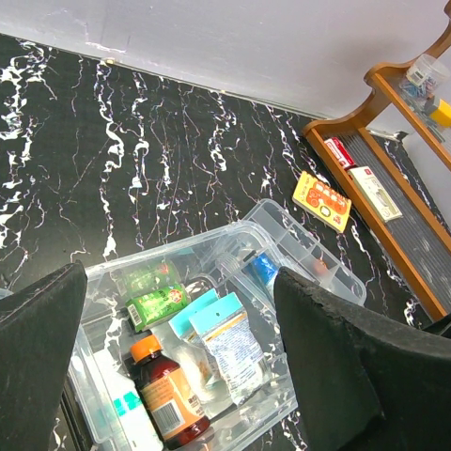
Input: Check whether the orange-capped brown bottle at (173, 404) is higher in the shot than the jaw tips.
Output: no
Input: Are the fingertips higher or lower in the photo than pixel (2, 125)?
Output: lower
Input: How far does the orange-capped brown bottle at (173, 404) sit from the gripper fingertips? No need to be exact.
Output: 23 cm
